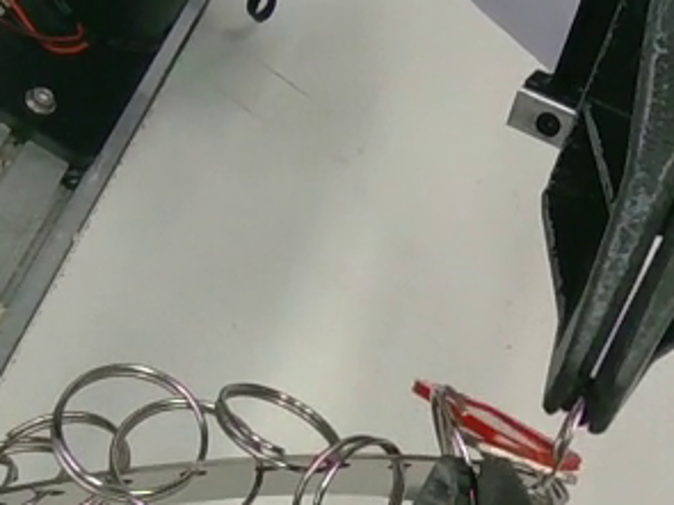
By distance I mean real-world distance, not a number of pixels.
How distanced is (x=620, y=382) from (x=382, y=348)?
40.5 cm

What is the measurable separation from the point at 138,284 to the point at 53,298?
0.141 feet

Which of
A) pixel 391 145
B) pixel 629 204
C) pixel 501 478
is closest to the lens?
pixel 501 478

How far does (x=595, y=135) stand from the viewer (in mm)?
188

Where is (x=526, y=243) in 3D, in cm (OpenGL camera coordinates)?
(14.3, 0.7, -66.4)

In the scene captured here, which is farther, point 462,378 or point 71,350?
point 462,378

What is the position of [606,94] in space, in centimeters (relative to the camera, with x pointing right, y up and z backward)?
(5.7, 3.4, -18.8)

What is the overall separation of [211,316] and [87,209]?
0.081 metres

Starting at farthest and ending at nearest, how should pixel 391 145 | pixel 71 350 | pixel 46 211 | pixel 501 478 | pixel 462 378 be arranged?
pixel 391 145 > pixel 462 378 > pixel 46 211 > pixel 71 350 > pixel 501 478

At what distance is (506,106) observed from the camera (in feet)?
2.371

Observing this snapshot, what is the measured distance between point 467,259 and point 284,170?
14.4 centimetres

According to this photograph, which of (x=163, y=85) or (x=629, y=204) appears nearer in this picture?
(x=629, y=204)

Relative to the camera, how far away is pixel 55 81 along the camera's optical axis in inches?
19.61

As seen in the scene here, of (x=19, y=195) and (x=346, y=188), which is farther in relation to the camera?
(x=346, y=188)

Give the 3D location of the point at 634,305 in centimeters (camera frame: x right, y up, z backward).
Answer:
(4.9, -0.8, -14.3)

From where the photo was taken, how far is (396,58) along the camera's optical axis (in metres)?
0.669

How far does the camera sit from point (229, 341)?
1.602 feet

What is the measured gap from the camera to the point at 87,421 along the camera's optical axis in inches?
15.81

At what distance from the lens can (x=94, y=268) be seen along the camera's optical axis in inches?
18.37

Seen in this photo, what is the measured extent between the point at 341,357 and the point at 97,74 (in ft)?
0.655

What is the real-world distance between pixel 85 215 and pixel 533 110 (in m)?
0.316

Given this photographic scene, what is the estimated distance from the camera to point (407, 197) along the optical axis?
612 millimetres

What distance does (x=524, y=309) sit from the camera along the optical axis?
631 millimetres
